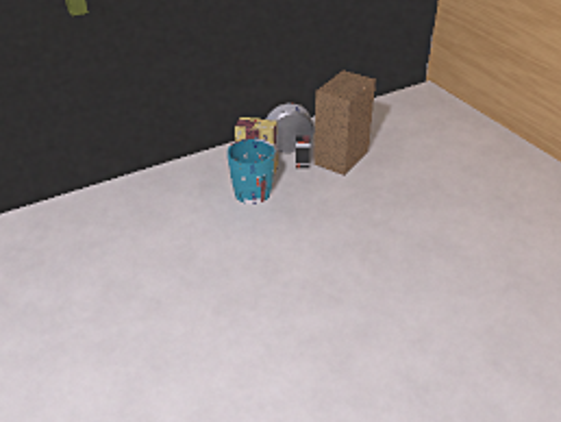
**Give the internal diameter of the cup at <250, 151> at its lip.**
0.069 m

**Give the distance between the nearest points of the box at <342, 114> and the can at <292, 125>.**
0.025 m

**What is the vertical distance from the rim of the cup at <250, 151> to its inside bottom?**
0.080 m

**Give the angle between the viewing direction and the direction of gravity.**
51 deg

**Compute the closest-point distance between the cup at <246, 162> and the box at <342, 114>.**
0.095 m

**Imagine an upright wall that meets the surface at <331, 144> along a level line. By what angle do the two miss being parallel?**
0 deg

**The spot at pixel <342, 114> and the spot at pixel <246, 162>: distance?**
0.176 m

